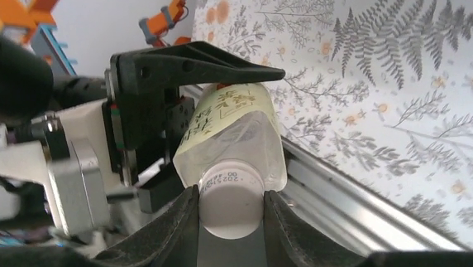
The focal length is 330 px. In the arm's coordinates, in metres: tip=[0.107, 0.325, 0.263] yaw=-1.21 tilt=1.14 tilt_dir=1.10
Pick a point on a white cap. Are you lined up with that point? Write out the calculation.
White cap: pixel (231, 185)
Spot straight below the gripper: (468, 154)
Gap right in the picture: about 0.010 m (measured parallel to the ground, though from here the point appears left of the landing spot)
Gap up in the picture: about 0.008 m (measured parallel to the ground, though from here the point appears below the landing spot)
Picture right, in the arm's axes = (cos(yaw), sin(yaw)) = (cos(-1.21), sin(-1.21)) = (0.353, -0.936)
Picture up, in the arm's axes = (-sin(yaw), cos(yaw)) = (0.936, 0.353)
Move = gap right * picture right + gap up * picture up = 0.010 * (0.353, -0.936) + 0.008 * (0.936, 0.353) = (0.011, -0.007) m
Target = tip + move = (0.107, 0.325) + (0.011, -0.007) = (0.118, 0.318) m
Distance to move = sqrt(0.011^2 + (-0.007)^2) = 0.013 m
Lined up (within 0.02 m)? 0.013 < 0.02, so yes
